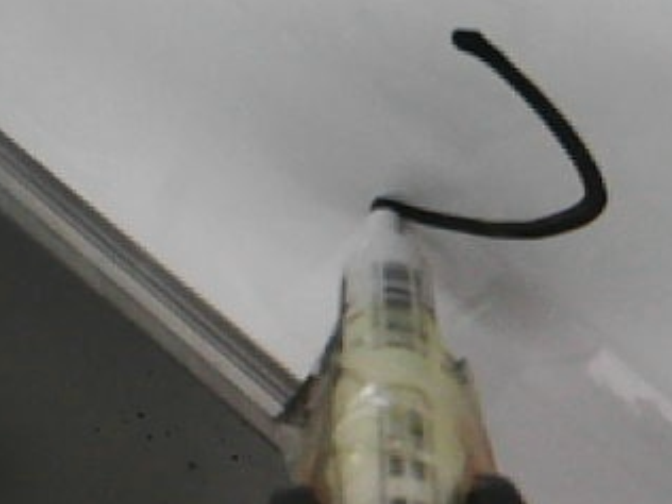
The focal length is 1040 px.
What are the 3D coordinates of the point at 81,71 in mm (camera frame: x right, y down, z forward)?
(-51, -37, 217)

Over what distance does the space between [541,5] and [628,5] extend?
1.3cm

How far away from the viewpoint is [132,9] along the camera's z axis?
7.81 inches

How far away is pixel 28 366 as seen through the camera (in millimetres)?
1143

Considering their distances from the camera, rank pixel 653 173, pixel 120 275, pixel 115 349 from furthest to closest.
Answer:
pixel 115 349 > pixel 120 275 > pixel 653 173

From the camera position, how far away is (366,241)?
0.518 ft

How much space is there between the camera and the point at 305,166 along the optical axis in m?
0.190

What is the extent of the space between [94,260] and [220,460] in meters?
0.870

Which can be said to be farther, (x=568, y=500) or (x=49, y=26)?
(x=49, y=26)

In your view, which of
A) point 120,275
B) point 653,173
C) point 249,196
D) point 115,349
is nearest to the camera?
point 653,173

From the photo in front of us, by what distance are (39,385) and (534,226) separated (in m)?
1.041

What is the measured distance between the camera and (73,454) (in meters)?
1.107

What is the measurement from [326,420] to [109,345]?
3.420 feet

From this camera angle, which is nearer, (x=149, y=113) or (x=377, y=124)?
(x=377, y=124)

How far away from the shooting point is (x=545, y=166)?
0.158 metres

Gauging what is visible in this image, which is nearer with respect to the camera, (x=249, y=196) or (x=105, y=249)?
(x=249, y=196)

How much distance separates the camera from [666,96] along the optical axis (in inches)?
5.51

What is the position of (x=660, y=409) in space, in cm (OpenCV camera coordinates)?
(5.3, 2.6, 16.7)

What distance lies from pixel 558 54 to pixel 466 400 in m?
0.052

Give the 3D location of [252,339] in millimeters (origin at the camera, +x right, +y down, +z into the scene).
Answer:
(-18, 19, 226)

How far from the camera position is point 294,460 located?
129 millimetres

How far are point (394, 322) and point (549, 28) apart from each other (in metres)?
0.047

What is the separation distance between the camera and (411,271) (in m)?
0.149
